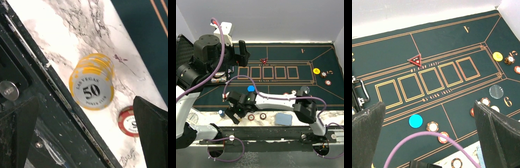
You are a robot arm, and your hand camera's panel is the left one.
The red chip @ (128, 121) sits eight centimetres from the gripper's fingertips.
